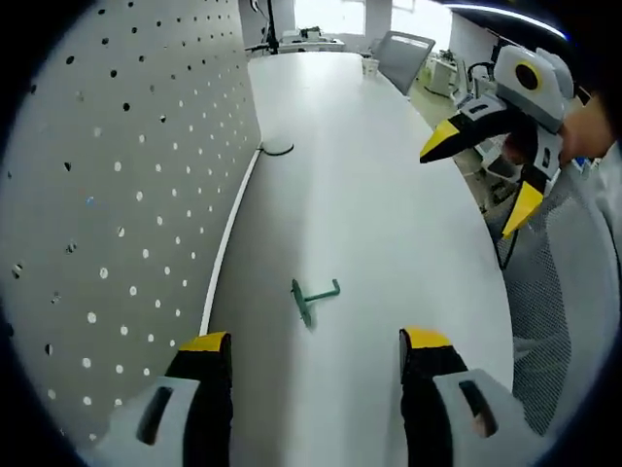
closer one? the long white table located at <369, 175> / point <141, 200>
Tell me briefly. Closer: point <141, 200>
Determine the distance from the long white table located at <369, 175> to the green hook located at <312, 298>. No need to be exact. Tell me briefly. Straight line: 7 in.
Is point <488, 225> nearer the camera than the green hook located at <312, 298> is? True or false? false
